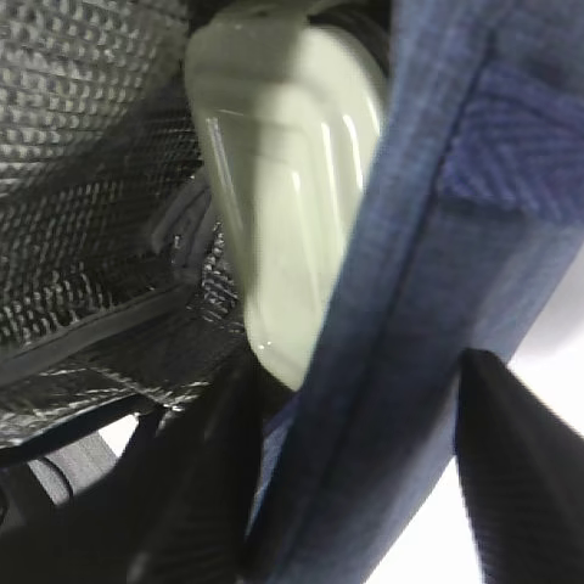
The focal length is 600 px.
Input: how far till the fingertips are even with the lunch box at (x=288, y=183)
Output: 0.062 m
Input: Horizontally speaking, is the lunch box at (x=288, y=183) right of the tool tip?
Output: nope
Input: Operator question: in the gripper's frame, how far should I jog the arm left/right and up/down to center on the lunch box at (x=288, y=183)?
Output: left 0.018 m and up 0.026 m
